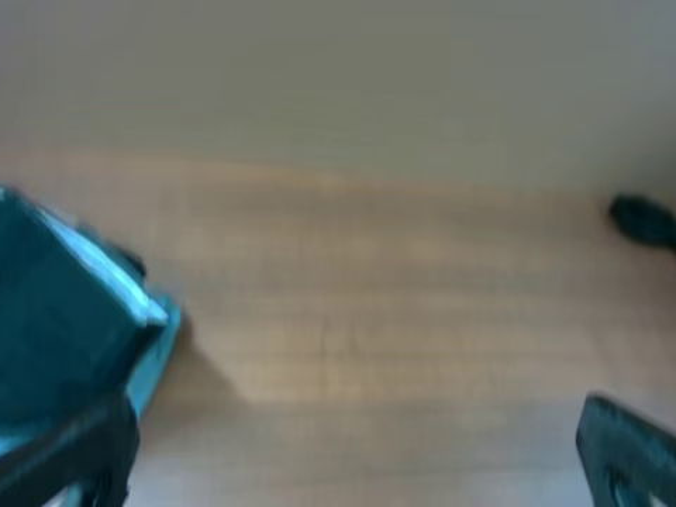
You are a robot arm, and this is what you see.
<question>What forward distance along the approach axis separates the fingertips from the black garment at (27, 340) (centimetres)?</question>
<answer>20.2</answer>
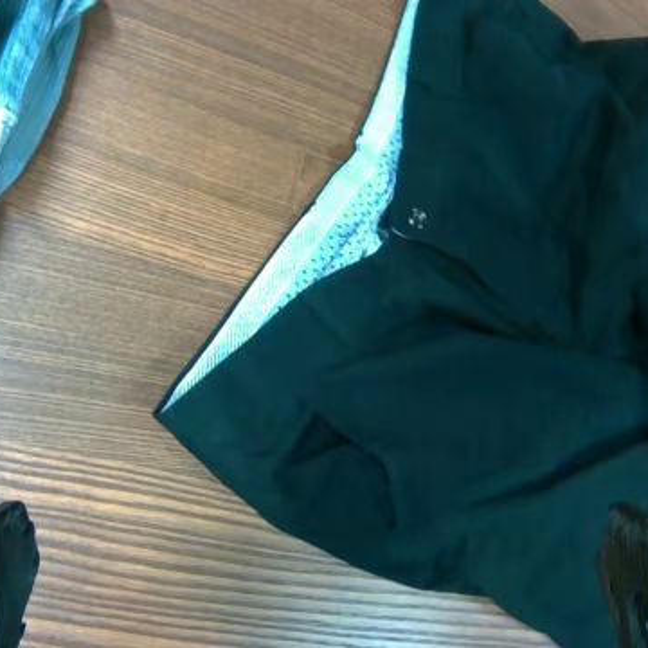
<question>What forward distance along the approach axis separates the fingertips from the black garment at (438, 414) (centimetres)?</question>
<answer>26.9</answer>
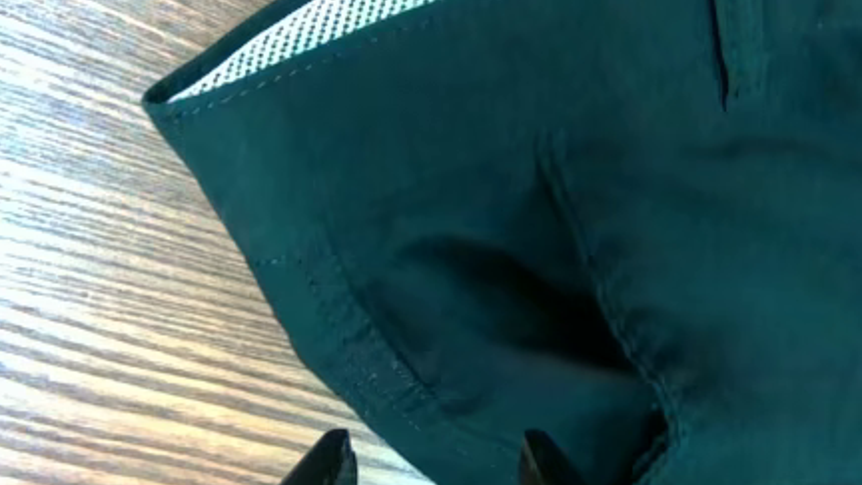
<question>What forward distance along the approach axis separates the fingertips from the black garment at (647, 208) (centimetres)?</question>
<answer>8.8</answer>
